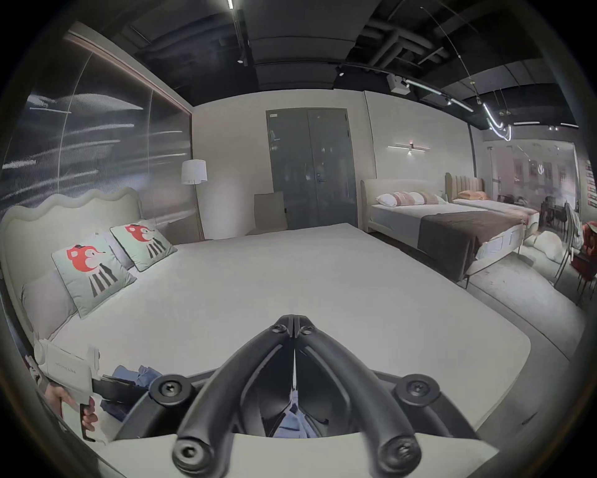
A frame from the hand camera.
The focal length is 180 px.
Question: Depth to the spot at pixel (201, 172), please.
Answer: Somewhere near 2.03m.

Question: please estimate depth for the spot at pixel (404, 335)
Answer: That's 0.31m.

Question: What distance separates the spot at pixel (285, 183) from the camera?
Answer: 2.89m from the camera.

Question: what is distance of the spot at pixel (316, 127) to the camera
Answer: Estimated at 2.68m.

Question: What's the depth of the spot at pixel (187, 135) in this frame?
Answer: The camera is 2.34m from the spot at pixel (187, 135).

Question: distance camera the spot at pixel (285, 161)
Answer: Maybe 2.80m.

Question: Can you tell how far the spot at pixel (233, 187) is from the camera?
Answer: About 2.79m from the camera.

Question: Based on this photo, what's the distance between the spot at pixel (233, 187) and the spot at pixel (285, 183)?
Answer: approx 0.89m

